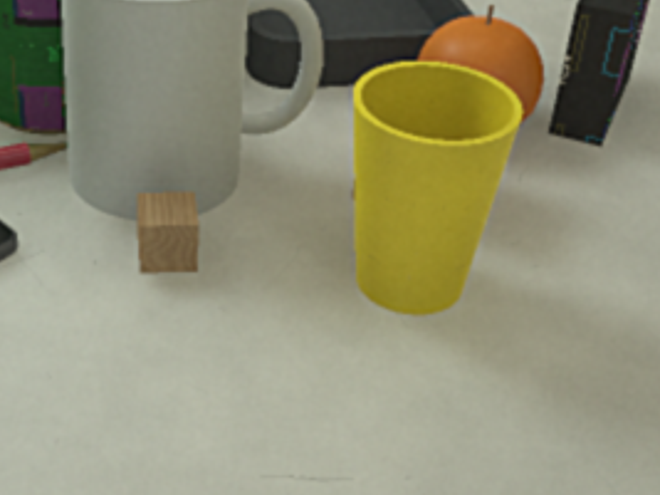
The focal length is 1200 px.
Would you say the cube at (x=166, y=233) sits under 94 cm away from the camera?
yes

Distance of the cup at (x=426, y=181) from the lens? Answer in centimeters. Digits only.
45.6

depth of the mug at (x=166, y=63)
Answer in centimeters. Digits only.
49.4

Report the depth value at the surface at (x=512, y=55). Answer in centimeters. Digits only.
58.7

